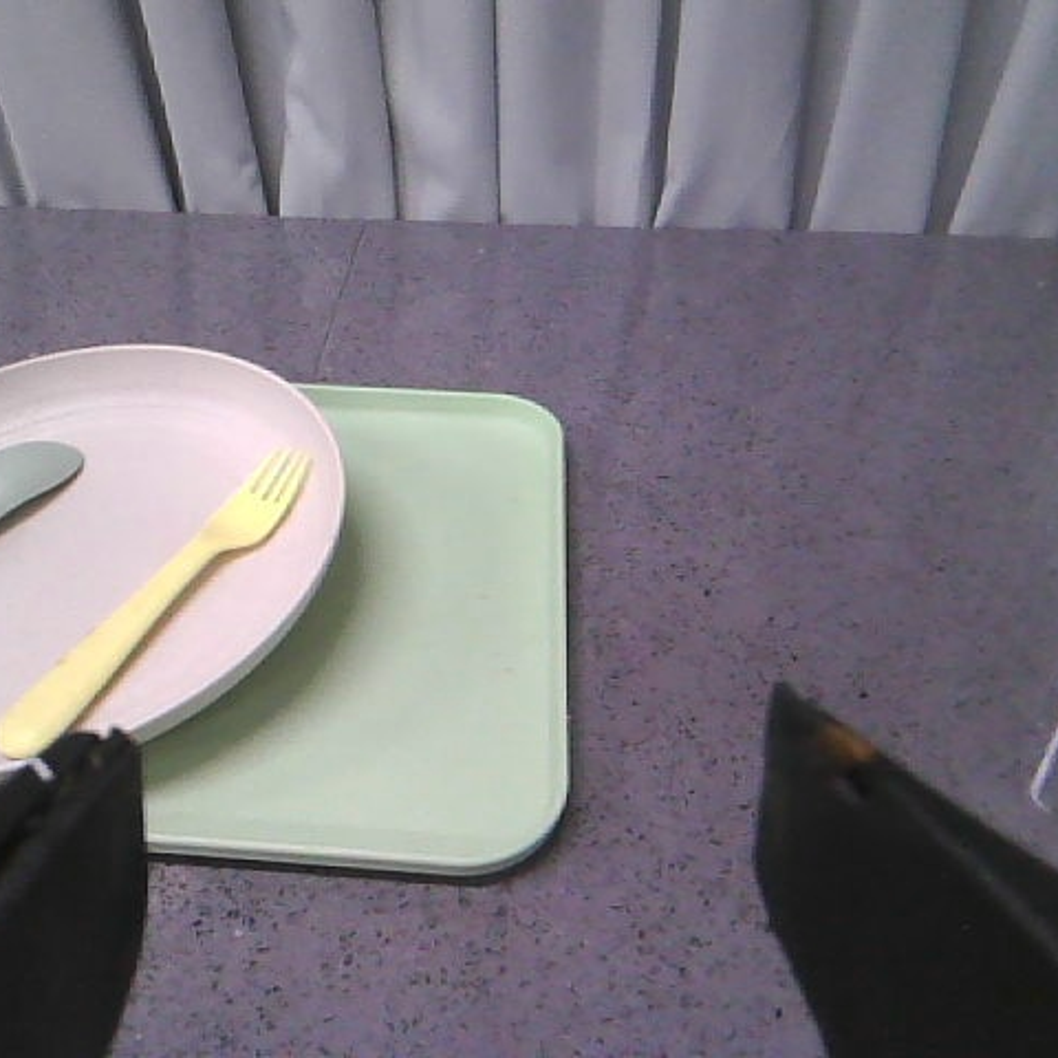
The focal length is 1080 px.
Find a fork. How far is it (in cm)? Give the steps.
Position in the image: (256, 508)
Endpoints: (3, 753), (308, 457)
Apparent size = sqrt((308 - 3)^2 + (753 - 457)^2) = 425 px
Physical size: about 17.4 cm
Distance = focal length * physical size / apparent size = 1080 * 17.4 / 425 = 44.2 cm
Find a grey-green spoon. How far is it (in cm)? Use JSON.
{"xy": [25, 472], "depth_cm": 47.6}
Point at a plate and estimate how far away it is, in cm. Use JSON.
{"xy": [173, 424], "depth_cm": 50.4}
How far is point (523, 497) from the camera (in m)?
0.485
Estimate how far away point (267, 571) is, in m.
0.445
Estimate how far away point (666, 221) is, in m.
0.722
